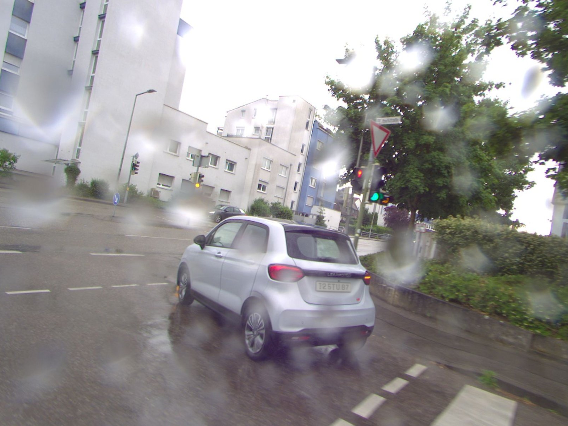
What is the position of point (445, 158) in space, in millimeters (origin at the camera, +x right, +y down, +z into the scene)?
(5807, -1891, 12360)

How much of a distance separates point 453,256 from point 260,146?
116ft

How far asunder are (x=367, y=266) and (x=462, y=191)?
11.4 m

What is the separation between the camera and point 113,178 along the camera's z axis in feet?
97.7

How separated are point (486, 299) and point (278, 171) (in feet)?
132

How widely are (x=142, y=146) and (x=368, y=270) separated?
1215 inches

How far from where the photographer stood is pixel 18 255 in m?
7.81

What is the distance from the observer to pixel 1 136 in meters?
28.1

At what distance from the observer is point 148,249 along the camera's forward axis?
11.7m

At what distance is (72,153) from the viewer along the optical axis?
28709 millimetres

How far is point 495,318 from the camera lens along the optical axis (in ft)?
20.1

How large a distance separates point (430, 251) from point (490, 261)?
8.34 feet

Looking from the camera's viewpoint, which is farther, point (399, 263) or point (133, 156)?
point (133, 156)

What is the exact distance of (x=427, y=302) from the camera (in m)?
7.29

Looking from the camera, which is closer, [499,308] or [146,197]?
[499,308]

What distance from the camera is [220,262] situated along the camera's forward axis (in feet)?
15.6

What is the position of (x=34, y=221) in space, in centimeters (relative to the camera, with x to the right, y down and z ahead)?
(-873, 30, 1274)

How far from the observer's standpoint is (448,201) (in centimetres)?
1348

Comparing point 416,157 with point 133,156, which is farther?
point 133,156

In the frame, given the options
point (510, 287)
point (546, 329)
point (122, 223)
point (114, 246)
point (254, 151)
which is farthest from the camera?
point (254, 151)

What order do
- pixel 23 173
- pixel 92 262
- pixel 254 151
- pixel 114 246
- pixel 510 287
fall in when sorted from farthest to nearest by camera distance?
pixel 254 151, pixel 23 173, pixel 114 246, pixel 92 262, pixel 510 287

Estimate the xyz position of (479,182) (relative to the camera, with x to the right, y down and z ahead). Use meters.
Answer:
(7.15, -1.07, 12.50)

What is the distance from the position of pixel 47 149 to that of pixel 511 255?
34.3m
